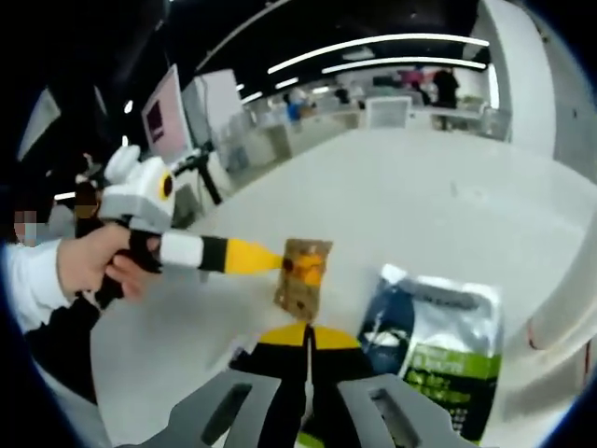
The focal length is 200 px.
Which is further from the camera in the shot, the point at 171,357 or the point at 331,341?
the point at 171,357

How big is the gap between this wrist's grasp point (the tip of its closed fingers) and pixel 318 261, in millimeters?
37

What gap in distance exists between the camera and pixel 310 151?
609mm

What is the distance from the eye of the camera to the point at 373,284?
16.4cm

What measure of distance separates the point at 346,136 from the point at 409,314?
73.7 cm

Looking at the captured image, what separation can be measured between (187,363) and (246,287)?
0.105m

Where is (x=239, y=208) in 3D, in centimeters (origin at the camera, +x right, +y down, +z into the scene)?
(-13.9, -4.8, 37.1)

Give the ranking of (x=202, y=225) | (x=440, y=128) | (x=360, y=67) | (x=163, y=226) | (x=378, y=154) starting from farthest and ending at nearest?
(x=360, y=67), (x=440, y=128), (x=378, y=154), (x=202, y=225), (x=163, y=226)

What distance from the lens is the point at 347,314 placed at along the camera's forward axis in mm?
147

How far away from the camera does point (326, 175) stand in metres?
0.397

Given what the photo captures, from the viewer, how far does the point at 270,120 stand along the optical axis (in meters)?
2.636

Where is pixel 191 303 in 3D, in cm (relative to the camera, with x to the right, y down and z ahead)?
(-13.9, 8.3, 19.2)

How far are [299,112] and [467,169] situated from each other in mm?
2590

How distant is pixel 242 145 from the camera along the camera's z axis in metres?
3.143

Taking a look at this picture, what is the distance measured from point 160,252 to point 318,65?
179.93 inches

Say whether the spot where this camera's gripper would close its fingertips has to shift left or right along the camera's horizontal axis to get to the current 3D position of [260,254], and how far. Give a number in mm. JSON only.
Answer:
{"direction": "left", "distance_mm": 50}

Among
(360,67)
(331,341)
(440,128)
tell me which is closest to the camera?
(331,341)

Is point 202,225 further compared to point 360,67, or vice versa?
point 360,67

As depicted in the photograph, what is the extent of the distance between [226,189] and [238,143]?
5.834ft

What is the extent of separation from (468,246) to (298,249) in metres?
0.177

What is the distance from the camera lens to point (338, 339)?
0.287 feet

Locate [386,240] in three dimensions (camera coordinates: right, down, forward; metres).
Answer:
(0.083, 0.008, 0.203)

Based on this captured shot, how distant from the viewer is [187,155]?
1.210ft

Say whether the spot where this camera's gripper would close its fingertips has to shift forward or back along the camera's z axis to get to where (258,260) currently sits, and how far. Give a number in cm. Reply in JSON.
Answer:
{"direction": "forward", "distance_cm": 2.1}

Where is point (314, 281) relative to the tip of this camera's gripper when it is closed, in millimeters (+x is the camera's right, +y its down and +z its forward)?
(-8, -20, 13)

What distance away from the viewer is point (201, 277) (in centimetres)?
22.7

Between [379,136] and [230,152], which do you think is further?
[230,152]
